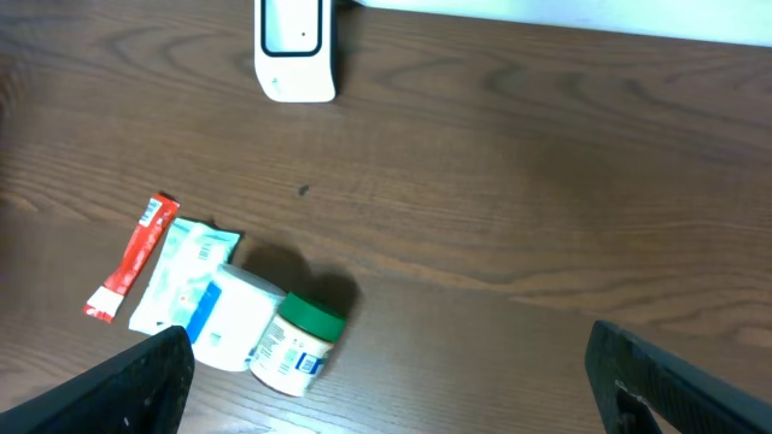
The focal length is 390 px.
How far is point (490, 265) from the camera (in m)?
0.431
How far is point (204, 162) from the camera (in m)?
0.493
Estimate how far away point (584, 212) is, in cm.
43.6
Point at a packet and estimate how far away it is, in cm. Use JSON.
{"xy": [199, 246], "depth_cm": 44.2}
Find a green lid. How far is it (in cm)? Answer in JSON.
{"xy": [309, 315], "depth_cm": 37.6}
